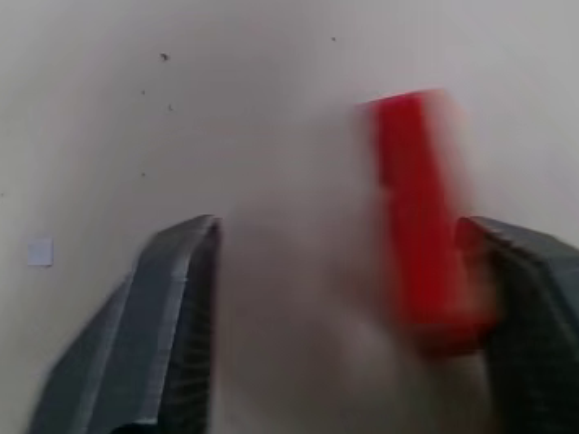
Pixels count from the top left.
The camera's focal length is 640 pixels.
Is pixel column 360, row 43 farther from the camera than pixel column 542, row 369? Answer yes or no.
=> yes
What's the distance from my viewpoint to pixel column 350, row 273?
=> The picture puts pixel column 350, row 273 at a depth of 10.2 centimeters.
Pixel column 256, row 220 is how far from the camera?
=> The distance between the camera and pixel column 256, row 220 comes out to 10.4 centimeters.
